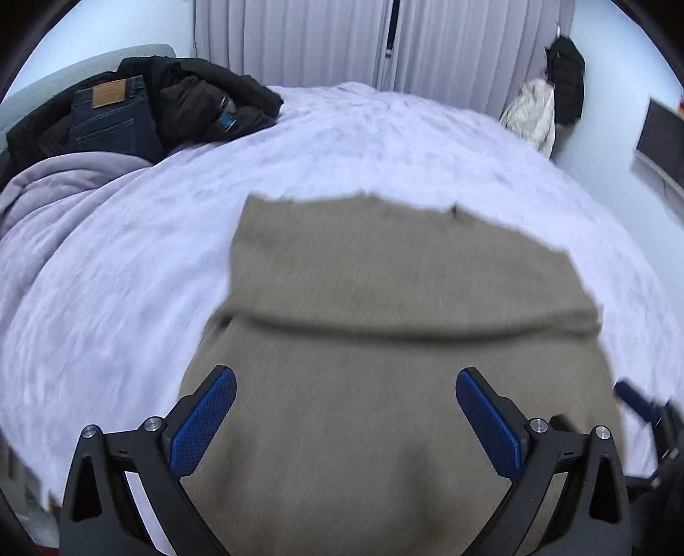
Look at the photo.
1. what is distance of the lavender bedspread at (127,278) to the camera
0.216 meters.
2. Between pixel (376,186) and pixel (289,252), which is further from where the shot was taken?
Pixel (376,186).
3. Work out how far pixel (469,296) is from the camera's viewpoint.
0.222 meters.
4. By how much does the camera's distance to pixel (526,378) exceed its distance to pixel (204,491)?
0.062 meters.
